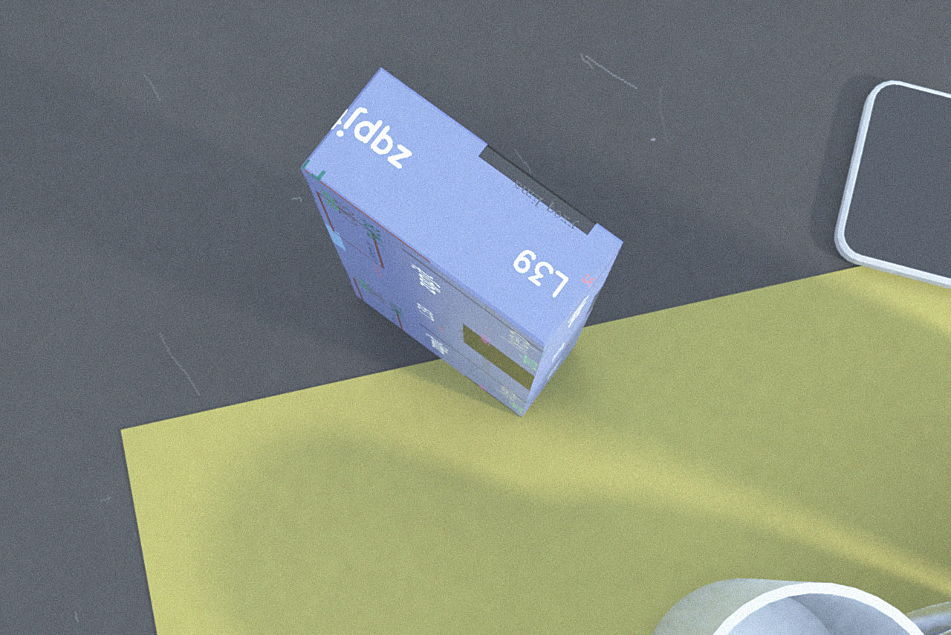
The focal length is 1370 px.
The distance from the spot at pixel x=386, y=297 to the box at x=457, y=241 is 12 cm.
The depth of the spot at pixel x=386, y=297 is 47 cm.
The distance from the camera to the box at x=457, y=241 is 35 cm.
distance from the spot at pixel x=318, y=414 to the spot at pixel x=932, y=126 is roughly 26 cm
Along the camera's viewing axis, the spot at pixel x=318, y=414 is 52 cm out.
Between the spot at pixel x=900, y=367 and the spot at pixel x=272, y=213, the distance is 25 cm.
